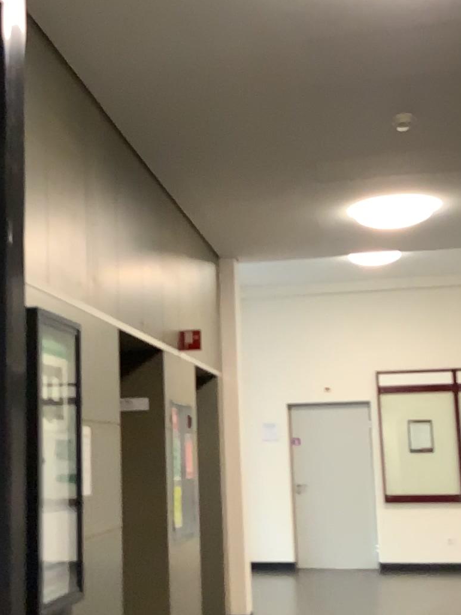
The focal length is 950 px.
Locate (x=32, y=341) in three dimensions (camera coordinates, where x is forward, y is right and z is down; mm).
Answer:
(3250, -685, 118)

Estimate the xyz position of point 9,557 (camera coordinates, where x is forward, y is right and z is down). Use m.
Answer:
(1.71, -0.40, 0.46)

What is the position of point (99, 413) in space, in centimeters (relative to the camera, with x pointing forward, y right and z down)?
(440, -61, 50)

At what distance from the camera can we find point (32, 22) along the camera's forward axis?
3622mm

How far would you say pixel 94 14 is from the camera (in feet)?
11.9

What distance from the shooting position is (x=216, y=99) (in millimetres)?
4524

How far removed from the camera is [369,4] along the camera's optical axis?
3622mm

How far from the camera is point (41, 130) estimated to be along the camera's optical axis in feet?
12.5

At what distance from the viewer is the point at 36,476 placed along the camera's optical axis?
307 cm

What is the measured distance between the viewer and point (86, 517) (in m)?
4.13

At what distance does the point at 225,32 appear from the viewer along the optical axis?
3.79 meters

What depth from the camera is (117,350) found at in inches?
190
